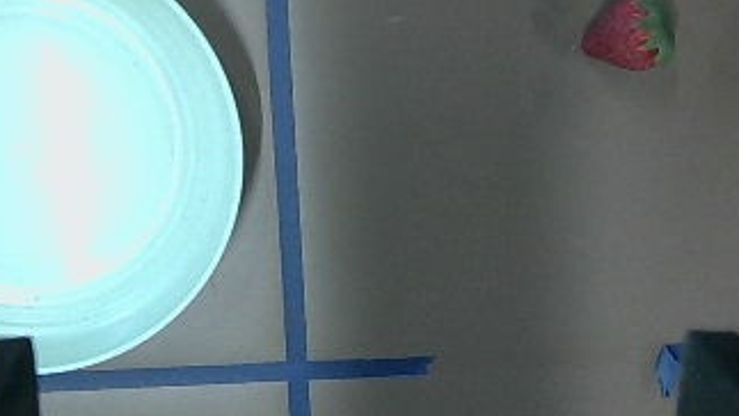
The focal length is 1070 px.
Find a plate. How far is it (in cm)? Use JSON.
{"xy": [10, 129], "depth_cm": 46.5}
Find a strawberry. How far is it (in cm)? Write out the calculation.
Pixel: (630, 37)
Opposite edges: (586, 32), (671, 32)
Apparent span = 671 - 586 = 85 px
True span ≈ 3.3 cm
Distance from the camera = focal length · true span / apparent span = 1070 · 3.3 / 85 = 41.5 cm
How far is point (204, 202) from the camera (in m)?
0.463
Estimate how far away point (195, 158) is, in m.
0.460
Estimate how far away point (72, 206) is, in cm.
47.3
